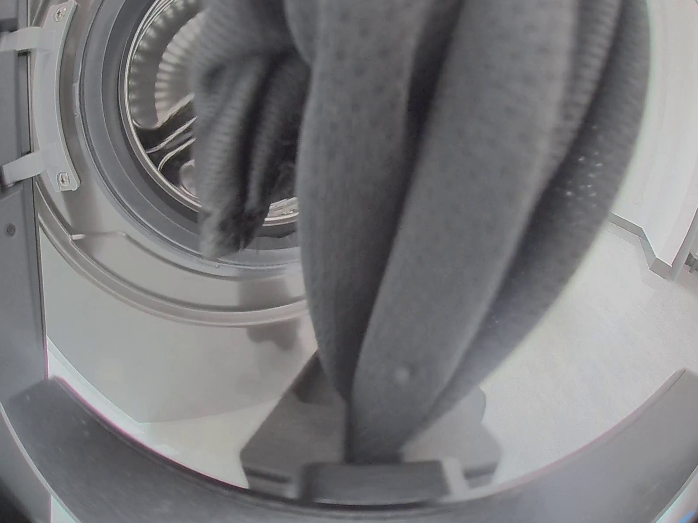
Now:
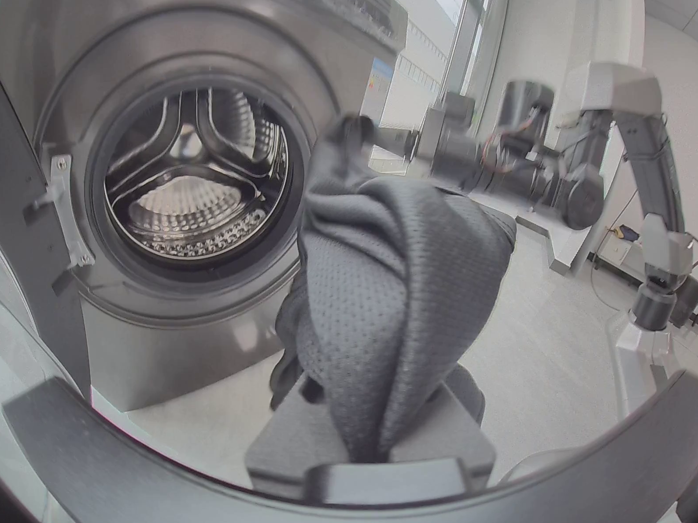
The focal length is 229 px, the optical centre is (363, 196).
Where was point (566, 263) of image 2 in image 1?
[668, 263]
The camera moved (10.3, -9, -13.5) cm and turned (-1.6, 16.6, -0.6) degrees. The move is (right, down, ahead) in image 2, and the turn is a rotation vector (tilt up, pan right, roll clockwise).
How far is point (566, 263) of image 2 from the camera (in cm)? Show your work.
In image 1: (668, 263)
Lens distortion: too large to triangulate
Depth by eye ~ 129.9 cm
